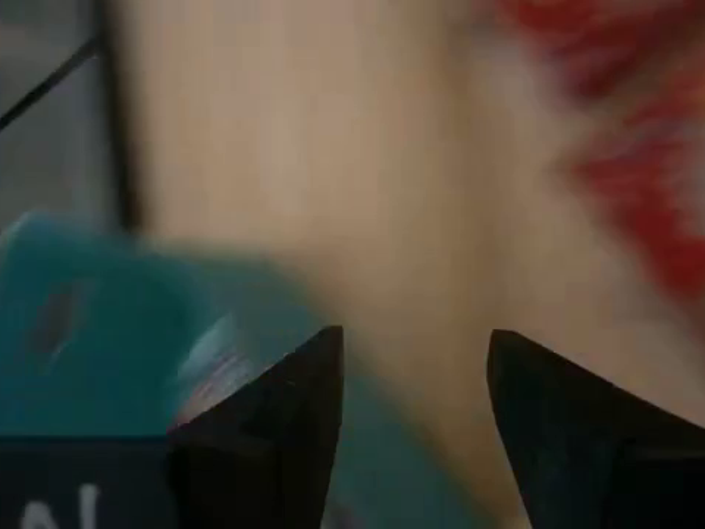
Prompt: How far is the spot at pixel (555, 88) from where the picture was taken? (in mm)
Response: 175 mm

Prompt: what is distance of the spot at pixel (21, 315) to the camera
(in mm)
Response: 250 mm

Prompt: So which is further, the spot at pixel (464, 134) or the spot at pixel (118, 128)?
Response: The spot at pixel (118, 128)

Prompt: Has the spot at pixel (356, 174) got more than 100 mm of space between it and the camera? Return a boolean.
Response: True

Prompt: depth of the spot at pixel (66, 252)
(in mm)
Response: 236 mm

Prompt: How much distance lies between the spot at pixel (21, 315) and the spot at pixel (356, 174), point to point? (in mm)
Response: 185 mm

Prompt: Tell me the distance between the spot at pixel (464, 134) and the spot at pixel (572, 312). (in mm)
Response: 88 mm

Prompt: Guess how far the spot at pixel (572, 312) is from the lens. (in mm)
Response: 183 mm

